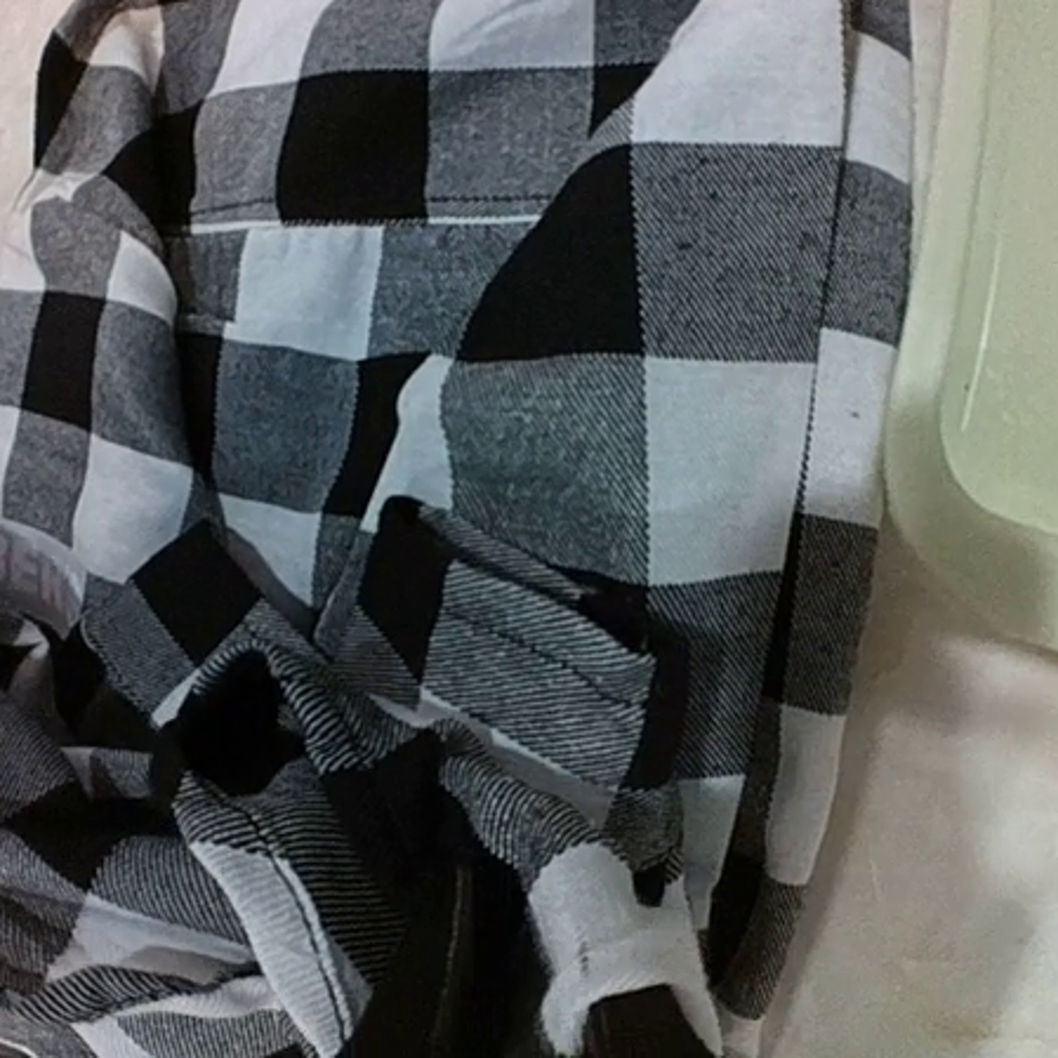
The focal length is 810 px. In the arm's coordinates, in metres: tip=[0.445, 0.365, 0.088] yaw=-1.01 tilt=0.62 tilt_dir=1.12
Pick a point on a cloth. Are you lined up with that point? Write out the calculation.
Cloth: at (293, 208)
Where the gripper would land if lowered straight down: (642, 762)
Offset right in the image ~ -0.079 m
Offset up in the image ~ 0.132 m
Image right, in the arm's axes = (cos(yaw), sin(yaw)) = (cos(-1.01), sin(-1.01)) = (0.532, -0.847)
Image up, in the arm's axes = (-sin(yaw), cos(yaw)) = (0.847, 0.532)
Move = offset right * image right + offset up * image up = -0.079 * (0.532, -0.847) + 0.132 * (0.847, 0.532) = (0.070, 0.137) m
Goal = tip + move = (0.445, 0.365) + (0.070, 0.137) = (0.515, 0.502) m
Distance to move = sqrt(0.070**2 + 0.137**2) = 0.154 m
Lined up (within 0.02 m)? 0.154 >= 0.02, so no
